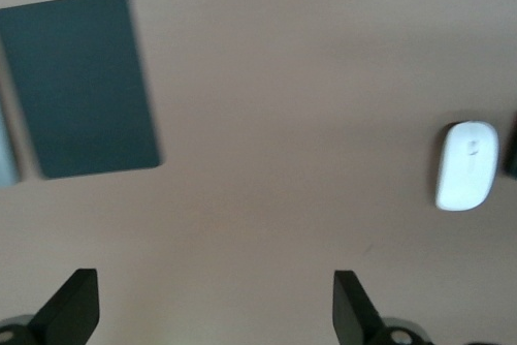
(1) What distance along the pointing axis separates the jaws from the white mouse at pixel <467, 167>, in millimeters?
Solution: 303 millimeters
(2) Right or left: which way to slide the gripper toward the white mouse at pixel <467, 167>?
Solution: right
